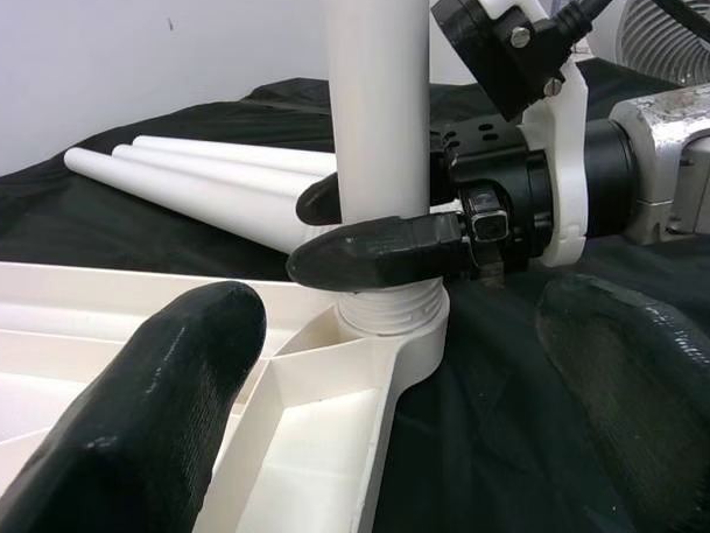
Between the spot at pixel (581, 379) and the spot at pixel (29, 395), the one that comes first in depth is the spot at pixel (581, 379).
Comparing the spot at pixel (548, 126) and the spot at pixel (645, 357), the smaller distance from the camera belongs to the spot at pixel (645, 357).
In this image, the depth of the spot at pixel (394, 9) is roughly 0.153 m.
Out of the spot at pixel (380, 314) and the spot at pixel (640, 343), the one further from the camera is the spot at pixel (380, 314).
